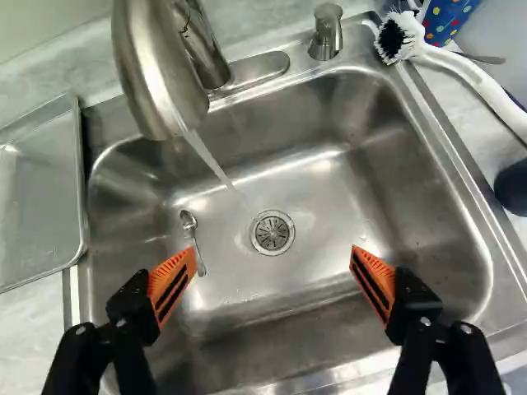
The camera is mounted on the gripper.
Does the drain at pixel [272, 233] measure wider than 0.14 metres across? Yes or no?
no

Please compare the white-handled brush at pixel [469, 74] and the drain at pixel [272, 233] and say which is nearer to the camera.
white-handled brush

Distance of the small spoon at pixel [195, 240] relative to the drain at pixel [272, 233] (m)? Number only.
0.197

